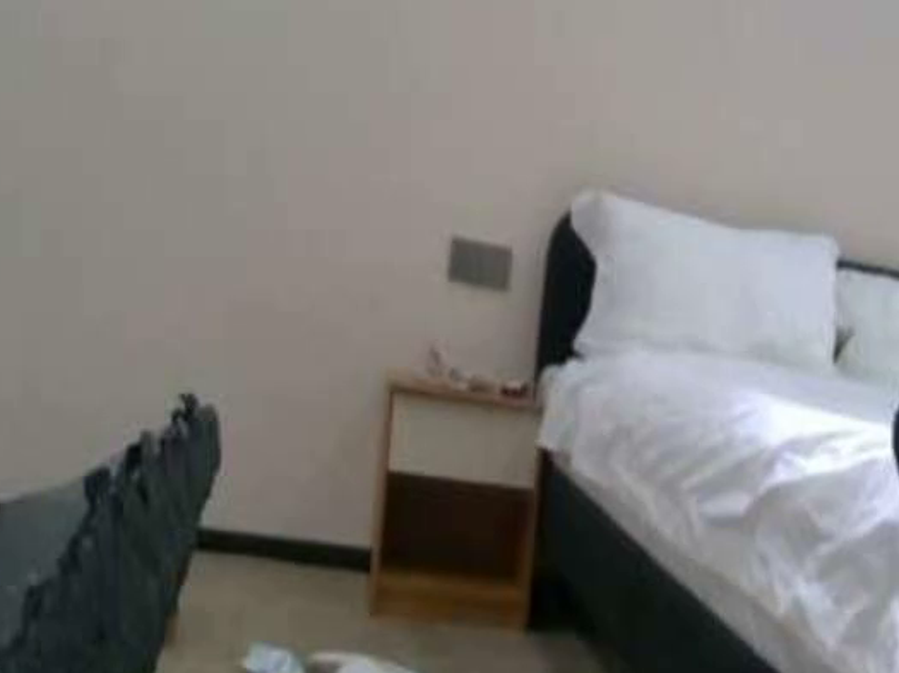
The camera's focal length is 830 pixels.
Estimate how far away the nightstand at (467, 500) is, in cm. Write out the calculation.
Real span ~ 40.7 cm
Edge pixels: (377, 493), (537, 507)
Apparent span = sqrt((537 - 377)**2 + (507 - 493)**2) = 161 px
Depth = focal length * real span / apparent span = 830 * 40.7 / 161 = 209.8 cm
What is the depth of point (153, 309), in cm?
216.8
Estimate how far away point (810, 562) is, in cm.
86.2
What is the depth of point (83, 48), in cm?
207.1
